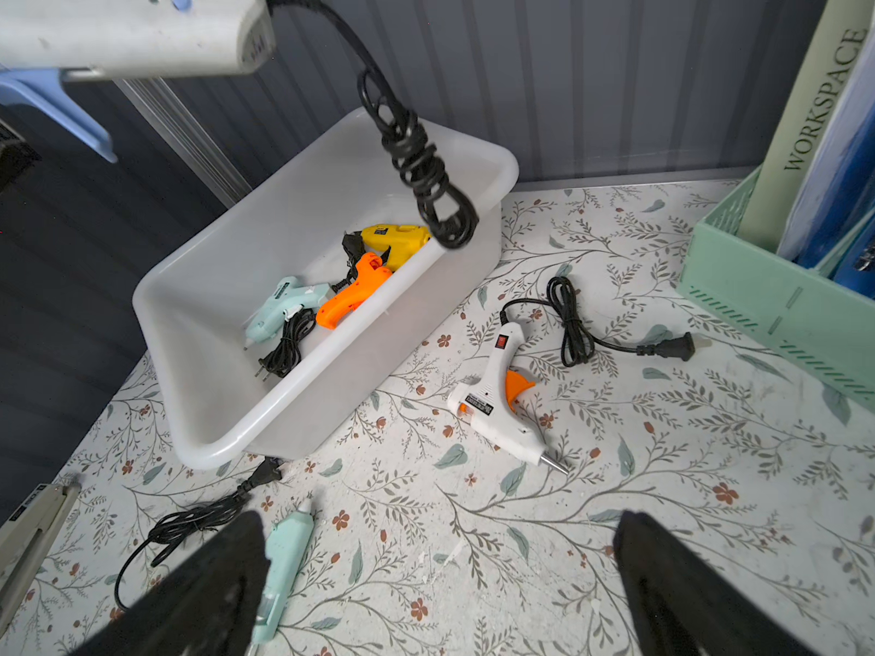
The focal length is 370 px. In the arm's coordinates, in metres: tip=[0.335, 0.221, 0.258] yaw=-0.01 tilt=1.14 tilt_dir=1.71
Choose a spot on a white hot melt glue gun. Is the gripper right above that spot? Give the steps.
White hot melt glue gun: at (479, 402)
Going straight down, the gripper lands at: (546, 595)
Gap right in the picture ≈ -0.039 m
Gap up in the picture ≈ 0.143 m
Picture right, in the arm's axes = (cos(yaw), sin(yaw)) = (cos(-0.01), sin(-0.01)) = (1.000, -0.010)
Picture up, in the arm's axes = (-sin(yaw), cos(yaw)) = (0.010, 1.000)
Move = gap right × picture right + gap up × picture up = -0.039 × (1.000, -0.010) + 0.143 × (0.010, 1.000) = (-0.038, 0.143) m
Goal = tip + move = (0.335, 0.221) + (-0.038, 0.143) = (0.297, 0.364) m
Length of the move = √((-0.038)² + 0.143²) = 0.148 m
Lined up (within 0.02 m)? 0.148 ≥ 0.02, so no
